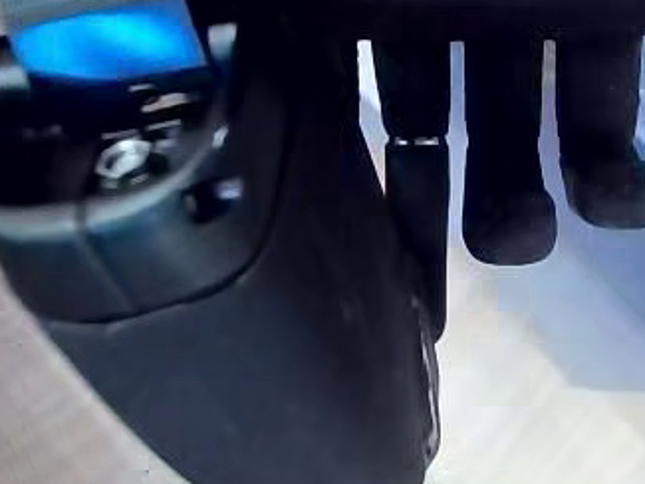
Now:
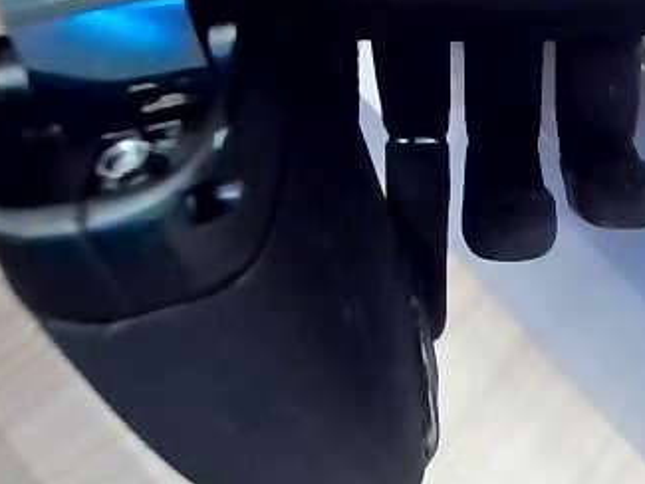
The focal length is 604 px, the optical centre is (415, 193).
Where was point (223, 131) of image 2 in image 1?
on the gripper
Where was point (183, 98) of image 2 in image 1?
on the gripper
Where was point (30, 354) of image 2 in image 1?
hidden
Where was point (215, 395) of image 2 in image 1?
on the gripper
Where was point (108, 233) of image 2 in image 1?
on the gripper
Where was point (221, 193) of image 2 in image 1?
on the gripper
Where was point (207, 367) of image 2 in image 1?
on the gripper
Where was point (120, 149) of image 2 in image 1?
on the gripper
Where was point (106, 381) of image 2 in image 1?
on the gripper
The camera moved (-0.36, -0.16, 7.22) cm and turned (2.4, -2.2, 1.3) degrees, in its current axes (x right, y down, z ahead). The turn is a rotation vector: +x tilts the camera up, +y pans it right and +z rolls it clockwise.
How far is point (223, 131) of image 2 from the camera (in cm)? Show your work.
Same point in image 1: it moves with the camera, so can't triangulate
Estimated depth ≈ 5.4 cm
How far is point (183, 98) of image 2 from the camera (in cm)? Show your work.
Same point in image 1: it moves with the camera, so can't triangulate
Estimated depth ≈ 5.8 cm
